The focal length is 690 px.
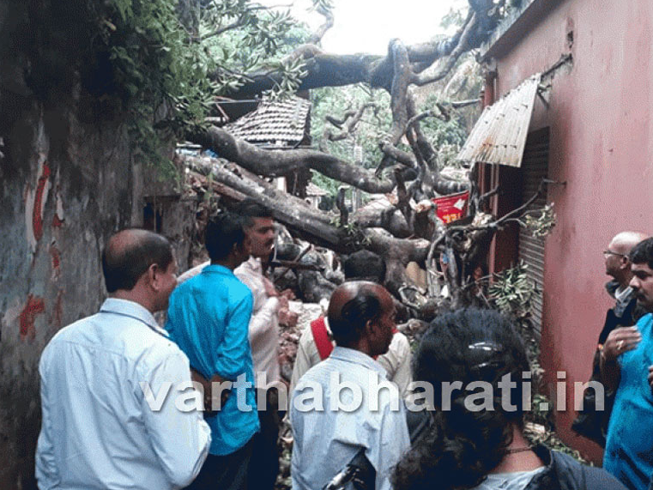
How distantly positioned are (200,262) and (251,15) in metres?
3.49

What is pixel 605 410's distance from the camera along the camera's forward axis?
3.33 meters

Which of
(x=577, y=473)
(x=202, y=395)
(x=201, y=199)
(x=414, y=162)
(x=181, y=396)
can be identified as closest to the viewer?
(x=577, y=473)

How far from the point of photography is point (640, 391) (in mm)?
2884

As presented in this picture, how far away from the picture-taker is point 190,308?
3402mm

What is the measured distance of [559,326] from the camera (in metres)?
6.39

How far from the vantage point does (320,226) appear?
10.1 meters

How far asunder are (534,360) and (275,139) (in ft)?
30.3

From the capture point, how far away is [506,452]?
61.8 inches

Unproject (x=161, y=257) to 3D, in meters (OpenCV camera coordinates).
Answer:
(-0.63, 0.05, 2.63)

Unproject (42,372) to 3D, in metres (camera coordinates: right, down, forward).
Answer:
(-1.02, 0.46, 2.48)

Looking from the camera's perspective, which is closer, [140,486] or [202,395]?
[140,486]

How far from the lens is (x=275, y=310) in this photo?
4112mm

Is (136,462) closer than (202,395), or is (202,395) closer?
(136,462)

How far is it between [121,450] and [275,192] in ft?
27.9

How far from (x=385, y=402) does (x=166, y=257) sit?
997mm

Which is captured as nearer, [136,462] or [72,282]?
[136,462]

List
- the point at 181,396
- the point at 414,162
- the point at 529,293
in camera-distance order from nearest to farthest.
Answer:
the point at 181,396 < the point at 529,293 < the point at 414,162

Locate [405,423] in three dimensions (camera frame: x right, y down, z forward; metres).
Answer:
(0.28, 0.62, 2.42)

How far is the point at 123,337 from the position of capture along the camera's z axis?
7.93 ft

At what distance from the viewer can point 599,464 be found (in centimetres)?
520

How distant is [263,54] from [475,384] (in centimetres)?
582

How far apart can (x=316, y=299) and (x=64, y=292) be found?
25.0 feet
